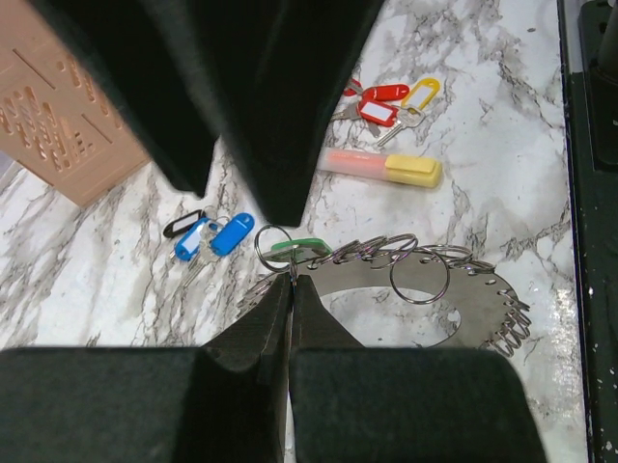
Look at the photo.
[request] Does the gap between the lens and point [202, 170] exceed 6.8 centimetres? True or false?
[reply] true
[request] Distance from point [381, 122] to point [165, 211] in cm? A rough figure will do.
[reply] Roughly 24 centimetres in a straight line.
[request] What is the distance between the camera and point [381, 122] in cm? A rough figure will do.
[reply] I'd say 37 centimetres.
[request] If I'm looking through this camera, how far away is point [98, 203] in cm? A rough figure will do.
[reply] Close to 45 centimetres.
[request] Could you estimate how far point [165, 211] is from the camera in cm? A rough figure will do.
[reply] About 41 centimetres from the camera.
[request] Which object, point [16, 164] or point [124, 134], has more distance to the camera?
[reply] Looks like point [16, 164].
